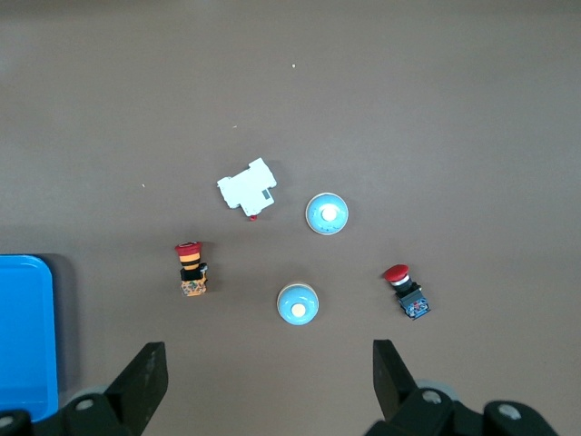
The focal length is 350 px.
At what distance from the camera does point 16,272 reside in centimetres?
54.0

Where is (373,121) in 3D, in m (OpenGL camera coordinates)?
(0.124, 0.150, -0.536)

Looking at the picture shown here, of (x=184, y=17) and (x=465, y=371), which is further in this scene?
(x=465, y=371)

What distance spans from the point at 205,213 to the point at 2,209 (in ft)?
1.036

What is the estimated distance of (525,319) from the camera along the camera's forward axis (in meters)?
0.555

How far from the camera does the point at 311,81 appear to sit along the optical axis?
0.532 meters

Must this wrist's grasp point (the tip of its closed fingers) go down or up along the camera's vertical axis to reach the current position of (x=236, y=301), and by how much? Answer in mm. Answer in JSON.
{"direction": "down", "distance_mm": 68}

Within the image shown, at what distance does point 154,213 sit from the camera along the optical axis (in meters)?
0.542

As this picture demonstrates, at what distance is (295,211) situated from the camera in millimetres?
544

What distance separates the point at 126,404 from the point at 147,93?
515 millimetres

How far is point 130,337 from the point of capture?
0.552m

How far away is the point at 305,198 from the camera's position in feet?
1.780

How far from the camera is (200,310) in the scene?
55.1cm

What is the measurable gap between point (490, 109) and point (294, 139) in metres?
0.305

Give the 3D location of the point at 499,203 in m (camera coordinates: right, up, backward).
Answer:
(0.323, 0.025, -0.544)

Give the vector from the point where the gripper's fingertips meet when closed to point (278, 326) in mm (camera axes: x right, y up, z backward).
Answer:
(-12, -109, -390)

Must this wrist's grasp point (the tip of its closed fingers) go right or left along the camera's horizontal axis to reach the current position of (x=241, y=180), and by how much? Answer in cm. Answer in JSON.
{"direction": "left", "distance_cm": 6.2}

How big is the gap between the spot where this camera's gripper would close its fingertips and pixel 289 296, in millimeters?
362

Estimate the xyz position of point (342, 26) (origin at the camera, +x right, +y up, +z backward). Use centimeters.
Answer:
(7.6, 29.1, -52.7)

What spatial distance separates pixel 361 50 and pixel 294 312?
406 mm

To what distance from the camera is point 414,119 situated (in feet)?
1.758

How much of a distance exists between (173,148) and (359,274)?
1.135 feet

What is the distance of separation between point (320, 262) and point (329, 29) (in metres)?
0.356
